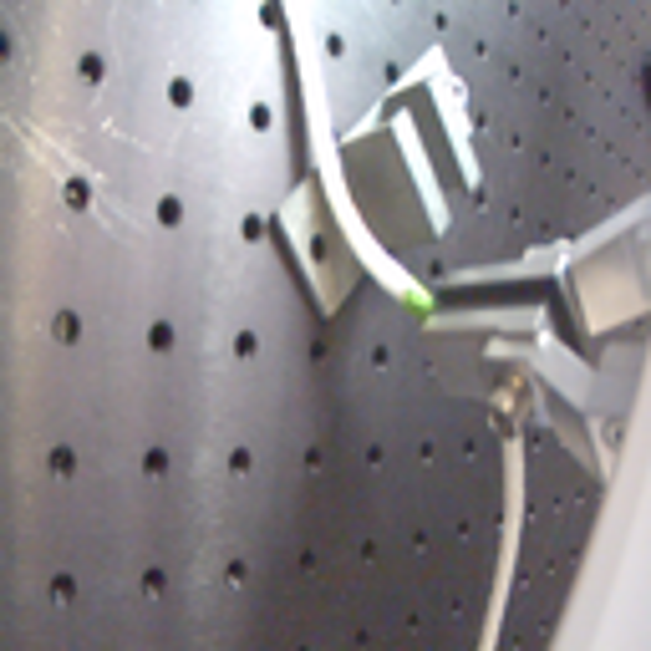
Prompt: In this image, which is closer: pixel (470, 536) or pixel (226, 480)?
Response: Pixel (226, 480).

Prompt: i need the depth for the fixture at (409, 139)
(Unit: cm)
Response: Approximately 14.1 centimeters.

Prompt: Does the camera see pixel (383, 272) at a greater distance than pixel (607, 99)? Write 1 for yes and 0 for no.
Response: 0

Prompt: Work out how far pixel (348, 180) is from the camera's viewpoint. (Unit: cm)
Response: Approximately 16.0 centimeters.

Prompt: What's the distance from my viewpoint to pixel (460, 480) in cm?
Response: Approximately 20.0 centimeters.

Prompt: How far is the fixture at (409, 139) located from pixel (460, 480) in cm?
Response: Approximately 10.6 centimeters.

